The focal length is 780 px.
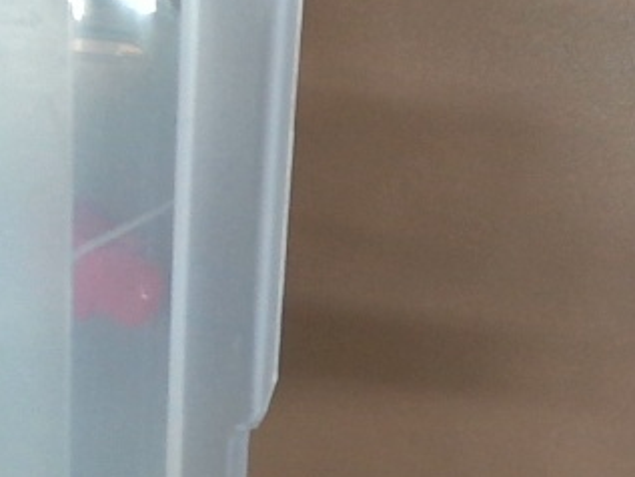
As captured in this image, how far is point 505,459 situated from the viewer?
0.306 metres

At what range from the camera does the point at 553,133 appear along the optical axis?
28.0cm

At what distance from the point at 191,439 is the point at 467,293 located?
0.548 ft

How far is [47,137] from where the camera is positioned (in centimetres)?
25.7

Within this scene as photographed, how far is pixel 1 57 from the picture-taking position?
255 mm

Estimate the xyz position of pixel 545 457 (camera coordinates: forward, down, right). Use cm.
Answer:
(30.1, 8.9, 9.2)

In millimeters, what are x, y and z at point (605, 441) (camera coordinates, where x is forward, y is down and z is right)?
(294, 82, 115)

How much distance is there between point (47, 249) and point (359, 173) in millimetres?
112

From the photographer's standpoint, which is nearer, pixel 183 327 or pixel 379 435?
pixel 183 327

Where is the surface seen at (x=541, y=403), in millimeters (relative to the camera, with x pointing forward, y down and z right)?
(298, 66, 89)

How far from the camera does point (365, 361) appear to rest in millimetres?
314

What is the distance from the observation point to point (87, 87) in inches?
9.79

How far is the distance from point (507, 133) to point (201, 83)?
0.163m

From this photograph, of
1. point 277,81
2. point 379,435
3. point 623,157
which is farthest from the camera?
point 379,435

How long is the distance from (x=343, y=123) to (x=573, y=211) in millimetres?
93

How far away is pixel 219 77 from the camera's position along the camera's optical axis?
0.149 metres

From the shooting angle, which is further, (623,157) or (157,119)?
(623,157)

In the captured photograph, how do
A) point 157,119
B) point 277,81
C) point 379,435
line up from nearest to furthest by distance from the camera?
point 277,81 < point 157,119 < point 379,435

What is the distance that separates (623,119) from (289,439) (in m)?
0.187

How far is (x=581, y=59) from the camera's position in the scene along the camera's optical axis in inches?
10.75

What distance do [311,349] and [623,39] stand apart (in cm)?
17.0

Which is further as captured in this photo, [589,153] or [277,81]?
[589,153]

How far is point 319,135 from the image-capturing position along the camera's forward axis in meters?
0.303
